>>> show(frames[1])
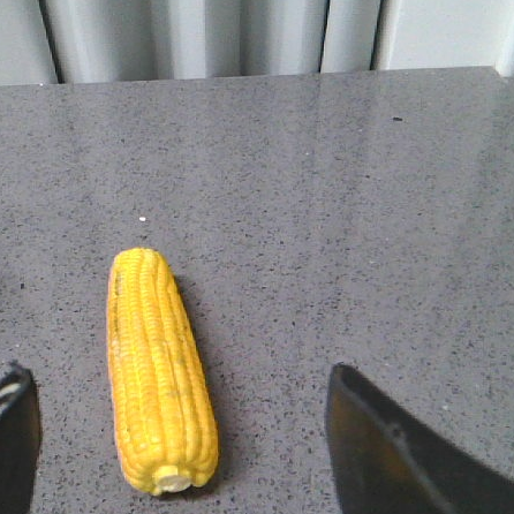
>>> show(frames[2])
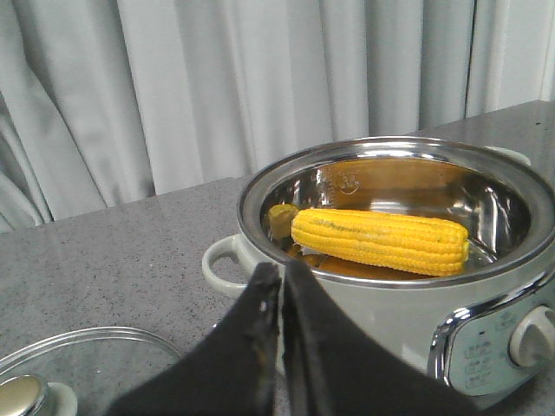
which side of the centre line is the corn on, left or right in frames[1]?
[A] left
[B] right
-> A
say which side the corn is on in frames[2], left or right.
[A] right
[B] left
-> A
